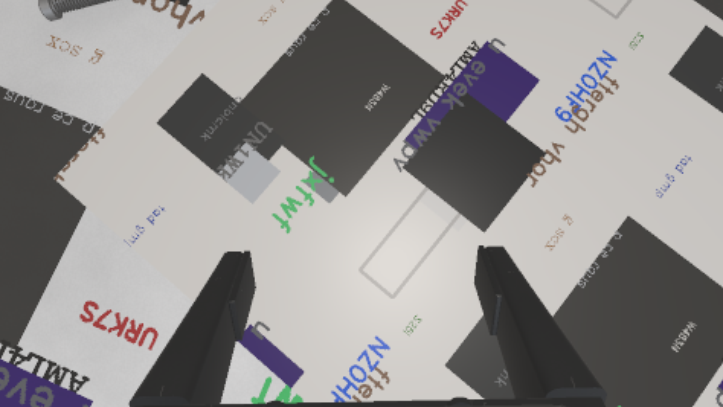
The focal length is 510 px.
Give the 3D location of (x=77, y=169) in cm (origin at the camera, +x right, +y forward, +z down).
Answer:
(-10.6, 18.8, -1.3)

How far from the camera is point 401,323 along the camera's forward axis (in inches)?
7.08

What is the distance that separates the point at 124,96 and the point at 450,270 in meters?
0.14

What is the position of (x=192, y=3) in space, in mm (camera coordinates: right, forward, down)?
(-67, 197, -79)

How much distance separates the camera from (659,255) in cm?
18.2

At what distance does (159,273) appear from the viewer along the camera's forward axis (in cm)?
18.3

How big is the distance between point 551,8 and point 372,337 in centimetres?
14.3

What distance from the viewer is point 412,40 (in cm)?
19.4

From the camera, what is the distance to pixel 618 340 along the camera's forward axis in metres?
0.18

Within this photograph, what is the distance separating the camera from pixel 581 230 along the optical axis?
0.18 metres

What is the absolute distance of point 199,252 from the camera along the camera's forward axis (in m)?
0.18

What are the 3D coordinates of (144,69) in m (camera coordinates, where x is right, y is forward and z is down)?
(-0.084, 0.194, -0.052)

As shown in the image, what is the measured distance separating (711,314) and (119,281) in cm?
21.1

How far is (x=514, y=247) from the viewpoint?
18.3 cm

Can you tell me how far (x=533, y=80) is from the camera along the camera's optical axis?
0.629 ft
